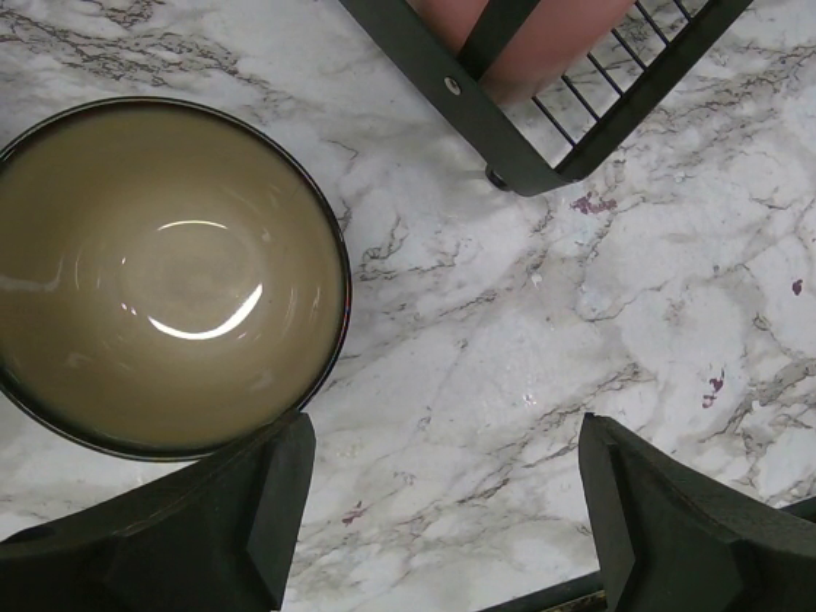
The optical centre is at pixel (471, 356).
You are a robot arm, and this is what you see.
Report the 3D vector pointing from the gripper's fingertips to the pink mug. Axes: x right, y down, z forward. Units: cm. Answer: (3.7, -12.7, 3.9)
